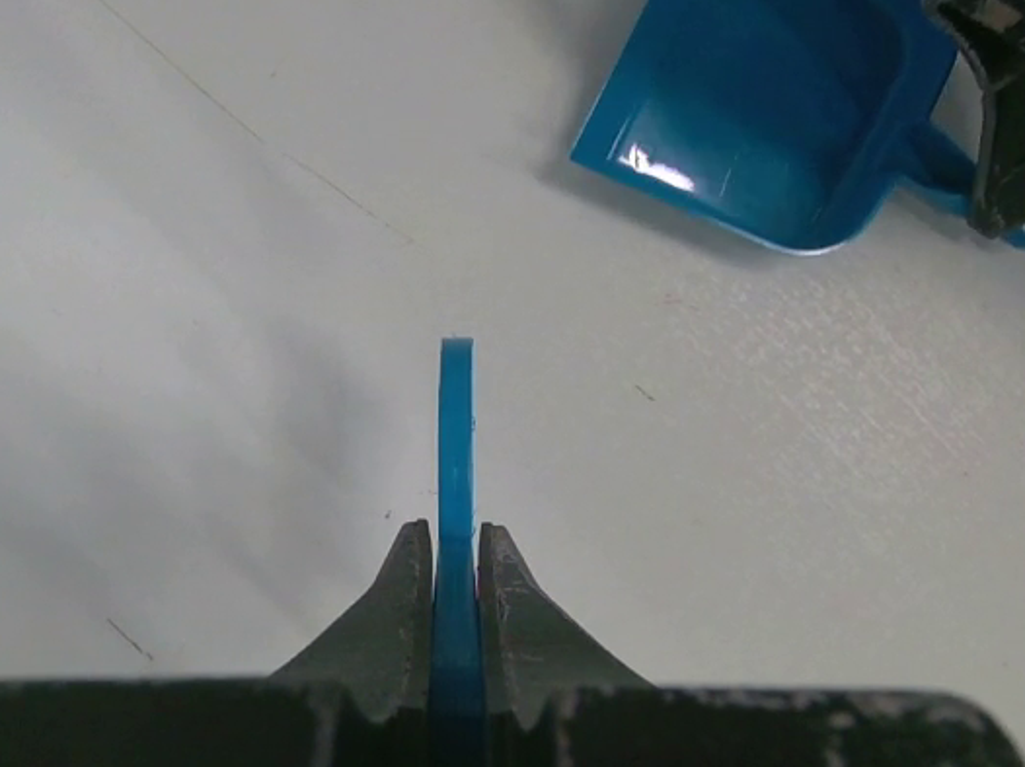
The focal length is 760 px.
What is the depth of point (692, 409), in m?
0.313
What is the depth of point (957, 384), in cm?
31.4
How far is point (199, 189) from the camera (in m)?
0.305
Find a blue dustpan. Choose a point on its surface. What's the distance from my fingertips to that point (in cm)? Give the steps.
Where the fingertips would meet: pixel (460, 524), depth ≈ 14.9 cm
Blue dustpan: pixel (770, 92), depth ≈ 29.9 cm
Ahead = object depth - fingertip depth = 29.9 - 14.9 = 15.0 cm
Right of the fingertips ≈ 12.1 cm
Down from the fingertips ≈ -15.4 cm
Straight-line distance = √(ahead² + right² + down²) = √(15.0² + 12.1² + (-15.4)²) = 24.7 cm
